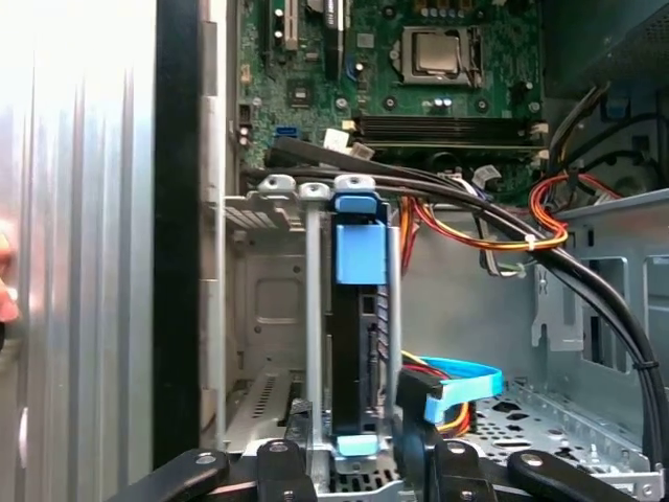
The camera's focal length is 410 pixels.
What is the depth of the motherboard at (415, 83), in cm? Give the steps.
Real size ≈ 24.3 cm
Opposite edges: (239, 83), (540, 83)
Size in pixels = 540 − 239 = 301 px
Distance from the camera = focal length × real size ÷ size in pixels = 410 × 24.3 ÷ 301 = 33.1 cm
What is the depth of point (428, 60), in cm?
32.3
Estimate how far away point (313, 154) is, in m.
0.26
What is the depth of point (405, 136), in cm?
32.2
